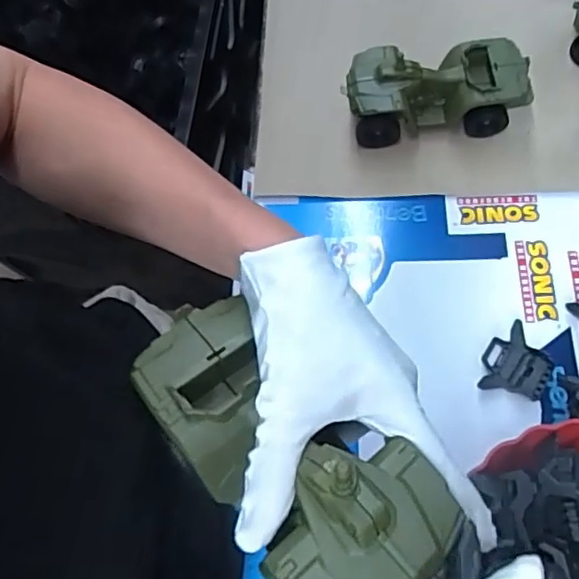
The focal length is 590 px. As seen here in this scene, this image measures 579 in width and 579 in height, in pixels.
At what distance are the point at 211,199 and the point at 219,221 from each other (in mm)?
14

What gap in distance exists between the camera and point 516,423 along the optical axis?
48.9 cm

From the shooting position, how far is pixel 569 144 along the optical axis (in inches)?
22.77

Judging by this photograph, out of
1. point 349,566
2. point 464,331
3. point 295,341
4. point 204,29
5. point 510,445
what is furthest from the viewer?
point 204,29

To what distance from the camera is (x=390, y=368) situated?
11.59 inches

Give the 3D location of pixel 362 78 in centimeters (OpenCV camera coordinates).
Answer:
(7.0, -20.4, 54.4)

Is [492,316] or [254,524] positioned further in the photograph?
[492,316]

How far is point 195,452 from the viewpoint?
29.7cm

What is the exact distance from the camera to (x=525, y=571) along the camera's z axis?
0.242 metres

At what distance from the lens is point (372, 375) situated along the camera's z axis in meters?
0.290

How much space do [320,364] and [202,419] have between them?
62 millimetres

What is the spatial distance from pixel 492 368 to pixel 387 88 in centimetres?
27.5

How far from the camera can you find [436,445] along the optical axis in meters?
0.282

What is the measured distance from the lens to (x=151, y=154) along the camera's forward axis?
32.5 cm

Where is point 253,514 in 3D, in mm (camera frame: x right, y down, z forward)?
(-13, 93, 269)

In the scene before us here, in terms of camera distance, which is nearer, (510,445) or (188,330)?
(188,330)

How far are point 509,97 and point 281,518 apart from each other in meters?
0.432

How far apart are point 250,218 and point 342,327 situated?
0.240 ft

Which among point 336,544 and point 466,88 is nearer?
point 336,544

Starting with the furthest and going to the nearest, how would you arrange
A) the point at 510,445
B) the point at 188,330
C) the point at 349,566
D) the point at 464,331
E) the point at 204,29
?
the point at 204,29, the point at 464,331, the point at 510,445, the point at 188,330, the point at 349,566

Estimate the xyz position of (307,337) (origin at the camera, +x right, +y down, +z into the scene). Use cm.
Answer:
(1.0, 2.2, 29.0)

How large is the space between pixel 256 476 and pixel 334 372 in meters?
0.056

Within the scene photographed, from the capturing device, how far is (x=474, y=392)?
19.49 inches
